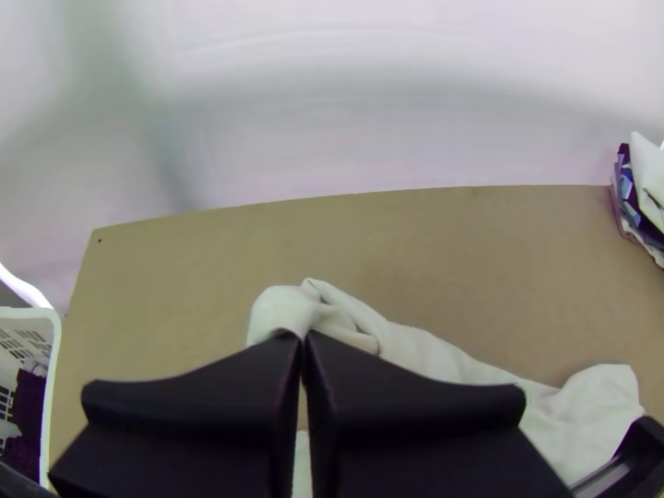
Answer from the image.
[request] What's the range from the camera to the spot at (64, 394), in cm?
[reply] Estimated at 24.4 centimeters.
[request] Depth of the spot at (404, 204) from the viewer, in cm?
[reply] Roughly 42.2 centimeters.
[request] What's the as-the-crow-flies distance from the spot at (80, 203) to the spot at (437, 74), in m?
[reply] Estimated: 0.594 meters.
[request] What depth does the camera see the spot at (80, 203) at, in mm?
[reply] 399 millimeters, roughly.
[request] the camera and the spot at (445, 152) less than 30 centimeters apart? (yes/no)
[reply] No
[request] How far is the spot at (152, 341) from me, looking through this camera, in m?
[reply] Roughly 0.297 meters from the viewpoint.
